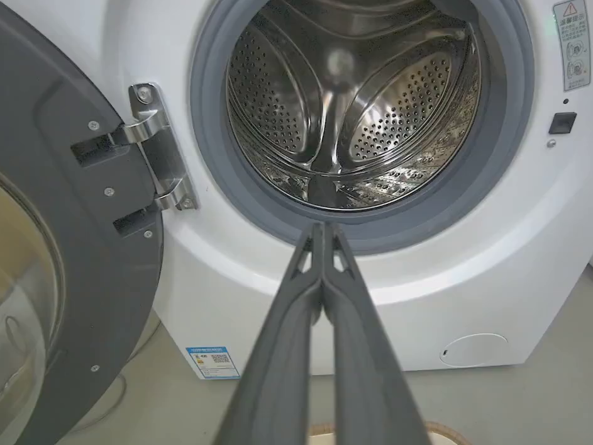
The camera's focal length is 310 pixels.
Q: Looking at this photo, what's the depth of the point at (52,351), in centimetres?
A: approximately 30.4cm
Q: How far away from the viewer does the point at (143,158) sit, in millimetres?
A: approximately 309mm
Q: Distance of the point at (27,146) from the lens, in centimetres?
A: approximately 23.6cm
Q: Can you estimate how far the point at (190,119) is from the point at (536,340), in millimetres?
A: approximately 620mm
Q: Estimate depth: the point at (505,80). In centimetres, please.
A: approximately 26.6cm
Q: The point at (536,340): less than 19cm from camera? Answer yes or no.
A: no
